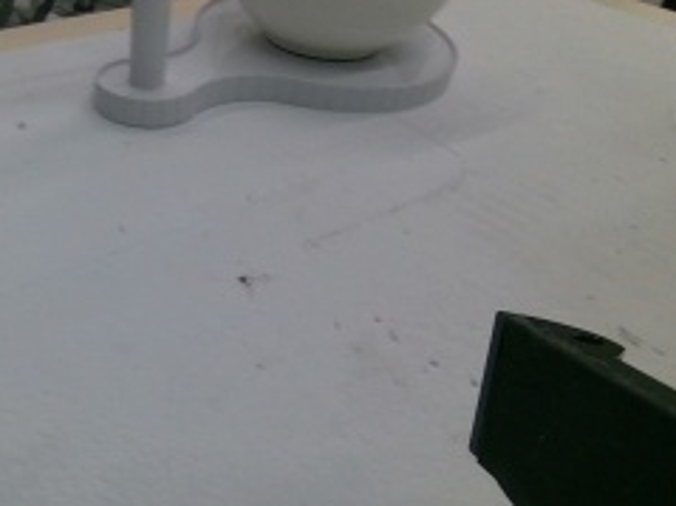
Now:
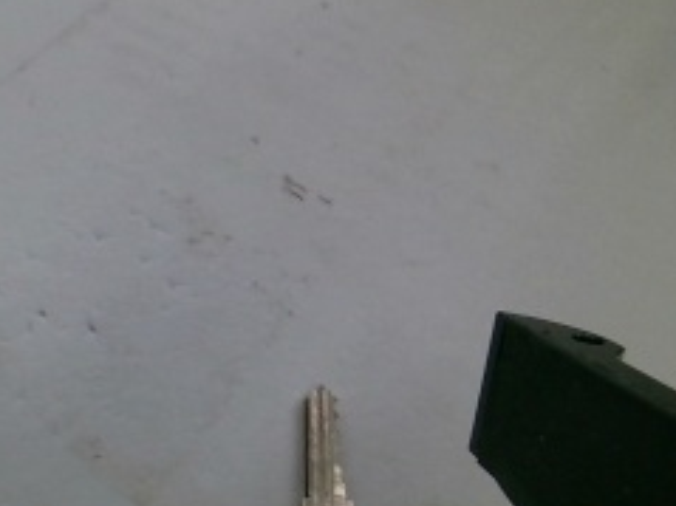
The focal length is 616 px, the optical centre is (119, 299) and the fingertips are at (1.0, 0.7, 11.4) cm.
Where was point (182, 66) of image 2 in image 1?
[523, 237]
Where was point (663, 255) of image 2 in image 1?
out of view
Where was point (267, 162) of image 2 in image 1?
[603, 315]
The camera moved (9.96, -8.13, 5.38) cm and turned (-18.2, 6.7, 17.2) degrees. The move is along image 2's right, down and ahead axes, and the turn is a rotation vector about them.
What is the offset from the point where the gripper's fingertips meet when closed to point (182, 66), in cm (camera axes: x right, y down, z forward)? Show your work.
In image 1: (523, 237)
Lens distortion: small
With the camera's turn undone = (523, 237) rotated by (18.2, -6.7, -17.2) degrees = (400, -77)
Parallax in x = 400 - 182 = 218 px
Pixels from centre = 400 - 119 = 281 px
Depth = (focal length * move right - pixels from centre * move ahead) / parallax = (616 * 9.96 - 281 * 5.38) / 218 = (6135.36 - 1511.78) / 218 = 4623.58 / 218 = 21.2 cm
Right of the camera = (x - centre x) * depth / focal length = (182 - 119) * 21.2 / 616 = 2.2 cm
Down from the camera = (y - centre y) * depth / focal length = (66 - 299) * 21.2 / 616 = -8.0 cm
Offset = (right, down, depth) - fingertips = (2.2, -8.0, 21.2) - (1.0, 0.7, 11.4) = (1.2, -8.7, 9.8) cm
Is that point where the fingertips would close? no
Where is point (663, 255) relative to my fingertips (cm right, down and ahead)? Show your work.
In image 1: out of view, so can't triangulate
Depth by eye ~ 16.8 cm
Right of the camera ~ 15.0 cm
Down from the camera ~ -1.2 cm
Offset = (right, down, depth) - fingertips = (15.0, -1.2, 16.8) - (1.0, 0.7, 11.4) = (14.0, -1.9, 5.4) cm
Is that point where the fingertips would close? no
